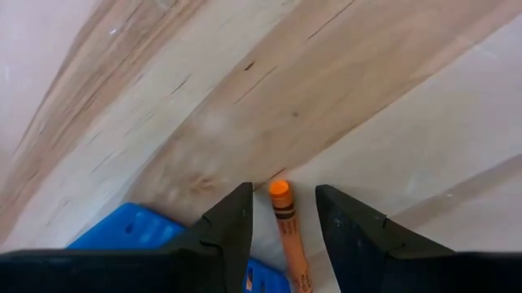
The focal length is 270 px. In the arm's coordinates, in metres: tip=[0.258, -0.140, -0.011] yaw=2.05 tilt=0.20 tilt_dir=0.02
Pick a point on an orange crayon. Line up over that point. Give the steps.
Orange crayon: pixel (287, 232)
Where the gripper would land: (287, 194)
Gap right in the picture: about 0.000 m
Gap up in the picture: about -0.016 m
Picture right, in the arm's axes = (cos(yaw), sin(yaw)) = (cos(2.05), sin(2.05)) = (-0.461, 0.887)
Picture up, in the arm's axes = (-sin(yaw), cos(yaw)) = (-0.887, -0.461)
Move = gap right * picture right + gap up * picture up = 0.000 * (-0.461, 0.887) + (-0.016) * (-0.887, -0.461) = (0.014, 0.007) m
Goal = tip + move = (0.258, -0.140) + (0.014, 0.007) = (0.272, -0.133) m
Length of the move = sqrt(0.014^2 + 0.007^2) = 0.016 m
Lined up before moving (within 0.02 m)? 0.016 < 0.02, so yes
